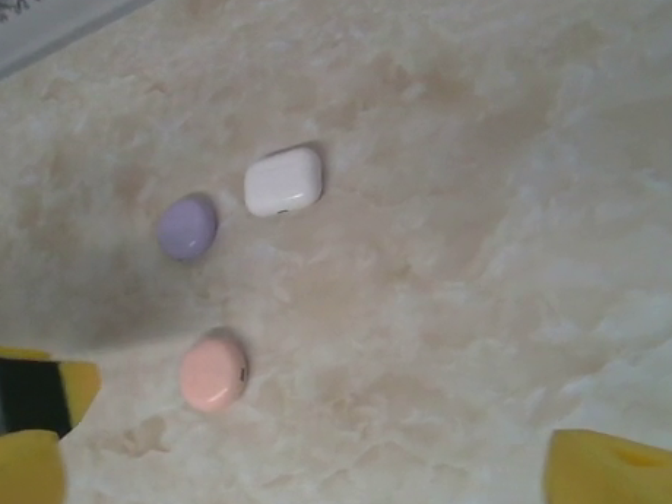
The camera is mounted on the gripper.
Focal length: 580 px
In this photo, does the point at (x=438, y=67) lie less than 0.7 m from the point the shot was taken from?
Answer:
Yes
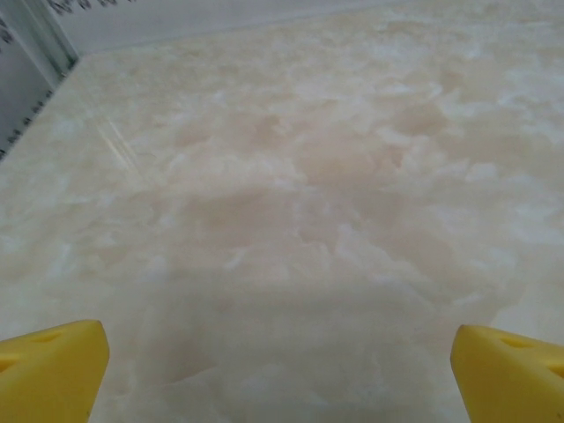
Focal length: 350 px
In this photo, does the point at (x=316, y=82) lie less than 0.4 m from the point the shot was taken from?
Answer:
Yes
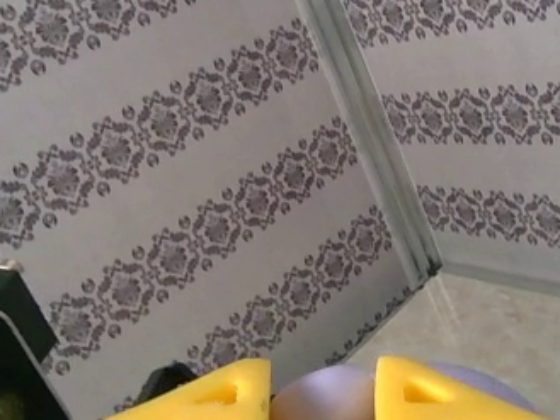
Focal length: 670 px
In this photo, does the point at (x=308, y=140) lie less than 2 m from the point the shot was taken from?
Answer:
Yes
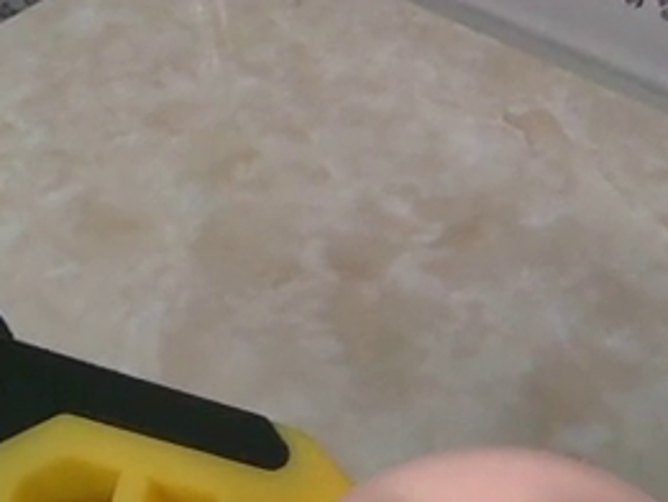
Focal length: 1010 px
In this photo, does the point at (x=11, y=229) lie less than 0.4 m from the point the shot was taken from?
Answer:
No
